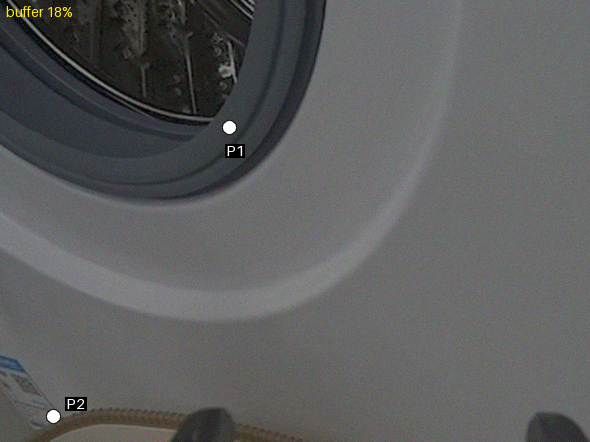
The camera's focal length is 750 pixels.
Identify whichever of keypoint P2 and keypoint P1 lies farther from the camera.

keypoint P2

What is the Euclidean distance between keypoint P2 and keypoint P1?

41.2 cm

